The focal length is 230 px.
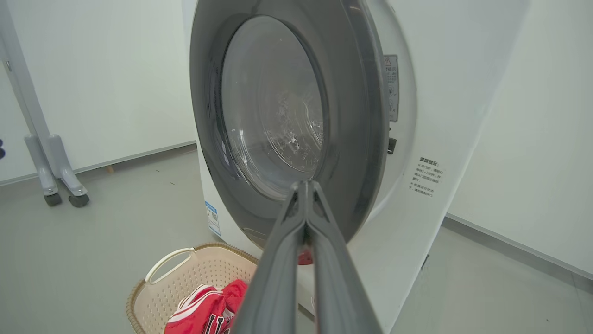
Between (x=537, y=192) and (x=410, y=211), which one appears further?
(x=537, y=192)

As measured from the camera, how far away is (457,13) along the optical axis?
217mm

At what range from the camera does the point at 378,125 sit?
22.3 centimetres

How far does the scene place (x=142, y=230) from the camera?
2.704 feet

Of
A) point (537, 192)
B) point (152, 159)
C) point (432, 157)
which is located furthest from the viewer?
point (152, 159)

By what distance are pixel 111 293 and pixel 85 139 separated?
0.698 m

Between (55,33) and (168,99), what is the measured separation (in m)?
0.428

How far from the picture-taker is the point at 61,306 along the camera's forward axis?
54.5cm

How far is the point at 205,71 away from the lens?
0.441 meters

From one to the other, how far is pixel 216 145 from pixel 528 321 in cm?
92.6

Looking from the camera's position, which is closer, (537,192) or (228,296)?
(228,296)

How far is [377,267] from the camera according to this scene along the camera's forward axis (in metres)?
0.392

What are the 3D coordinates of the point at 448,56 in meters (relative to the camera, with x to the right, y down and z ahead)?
(0.162, -0.136, 0.234)

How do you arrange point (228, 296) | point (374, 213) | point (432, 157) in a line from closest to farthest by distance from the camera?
point (432, 157) → point (374, 213) → point (228, 296)

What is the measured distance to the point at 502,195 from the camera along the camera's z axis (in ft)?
2.544

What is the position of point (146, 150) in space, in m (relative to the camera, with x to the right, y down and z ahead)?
(-0.730, -0.171, 1.101)

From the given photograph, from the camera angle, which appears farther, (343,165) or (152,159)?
(152,159)

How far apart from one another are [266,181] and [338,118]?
0.249 m

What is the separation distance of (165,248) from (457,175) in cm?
82.5

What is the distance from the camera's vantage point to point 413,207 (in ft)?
1.040

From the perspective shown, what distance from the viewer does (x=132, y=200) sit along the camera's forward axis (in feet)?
3.219

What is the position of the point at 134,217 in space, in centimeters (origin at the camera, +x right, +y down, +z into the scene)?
(-63.4, 12.7, 88.6)

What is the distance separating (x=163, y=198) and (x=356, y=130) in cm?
100.8
